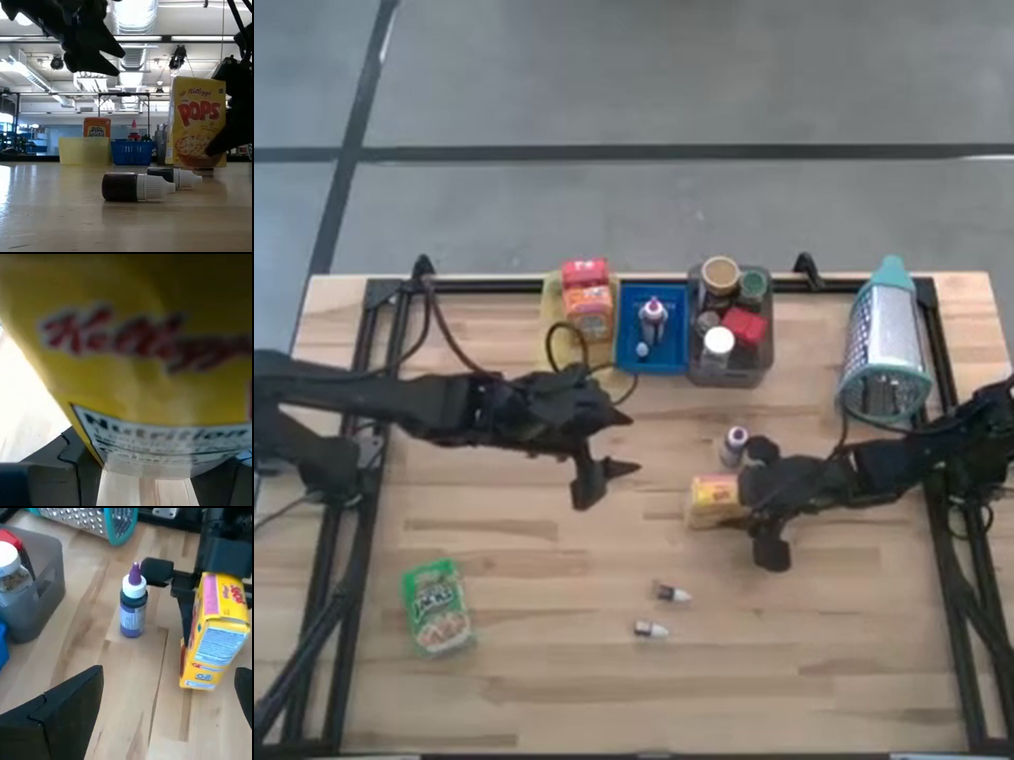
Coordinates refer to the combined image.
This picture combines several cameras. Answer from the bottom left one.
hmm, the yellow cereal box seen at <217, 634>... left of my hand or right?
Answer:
Right.
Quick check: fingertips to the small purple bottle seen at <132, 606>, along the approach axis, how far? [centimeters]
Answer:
16.6 centimeters.
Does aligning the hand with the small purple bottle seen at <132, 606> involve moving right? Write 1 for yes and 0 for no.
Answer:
0
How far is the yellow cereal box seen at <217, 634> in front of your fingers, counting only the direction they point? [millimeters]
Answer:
87 millimeters.
